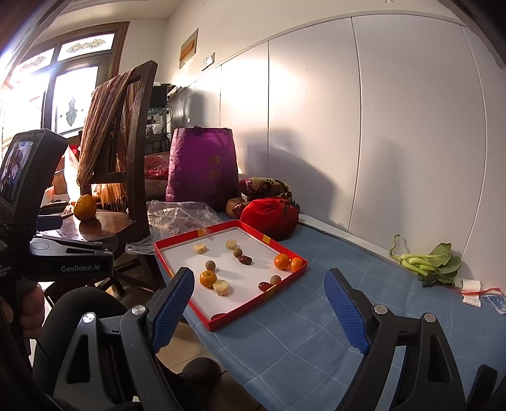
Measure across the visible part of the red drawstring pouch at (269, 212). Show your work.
Real span: about 15.7 cm
Edges: (250, 202), (295, 227)
Span in pixels = sqrt((295 - 250)^2 + (227 - 202)^2) = 51 px
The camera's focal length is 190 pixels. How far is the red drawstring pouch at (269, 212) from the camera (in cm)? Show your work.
Depth = focal length * real span / span in pixels = 190 * 15.7 / 51 = 58.5 cm
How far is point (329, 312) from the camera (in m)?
0.306
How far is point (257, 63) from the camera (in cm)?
68.5
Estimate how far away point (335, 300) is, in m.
0.097
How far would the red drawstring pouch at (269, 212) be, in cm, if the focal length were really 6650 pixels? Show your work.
Depth = focal length * real span / span in pixels = 6650 * 15.7 / 51 = 2047.2 cm
